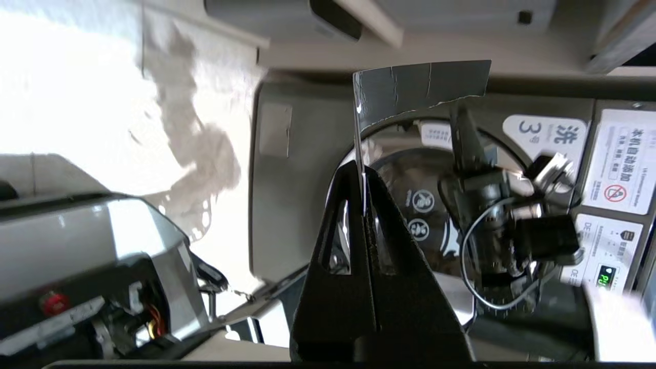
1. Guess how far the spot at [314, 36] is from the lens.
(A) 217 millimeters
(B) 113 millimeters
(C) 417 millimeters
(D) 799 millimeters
(D) 799 millimeters
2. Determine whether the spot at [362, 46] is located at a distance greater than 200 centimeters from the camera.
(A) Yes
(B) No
(B) No
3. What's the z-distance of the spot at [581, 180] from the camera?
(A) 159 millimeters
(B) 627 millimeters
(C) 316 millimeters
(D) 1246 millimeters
(B) 627 millimeters
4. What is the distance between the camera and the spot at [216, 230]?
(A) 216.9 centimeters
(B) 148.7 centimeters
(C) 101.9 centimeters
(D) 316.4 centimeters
(C) 101.9 centimeters
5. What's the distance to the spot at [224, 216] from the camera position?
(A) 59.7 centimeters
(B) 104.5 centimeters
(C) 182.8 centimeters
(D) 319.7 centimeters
(B) 104.5 centimeters
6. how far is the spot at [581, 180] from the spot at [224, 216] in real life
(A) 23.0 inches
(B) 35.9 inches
(B) 35.9 inches
